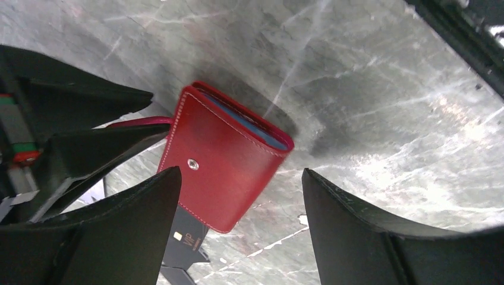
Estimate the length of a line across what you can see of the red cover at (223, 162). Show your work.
True span ~ 7.1 cm
Endpoints: (172, 125), (261, 190)
Span in pixels = sqrt((261 - 172)**2 + (190 - 125)**2) = 110 px
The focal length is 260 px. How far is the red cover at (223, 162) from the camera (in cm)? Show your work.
Depth = focal length * true span / span in pixels = 260 * 7.1 / 110 = 16.8 cm
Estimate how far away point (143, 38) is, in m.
0.167
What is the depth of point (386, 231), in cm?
6.3
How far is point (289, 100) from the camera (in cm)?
14.8
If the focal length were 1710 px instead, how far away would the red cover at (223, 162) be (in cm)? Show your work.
Depth = focal length * true span / span in pixels = 1710 * 7.1 / 110 = 110.4 cm
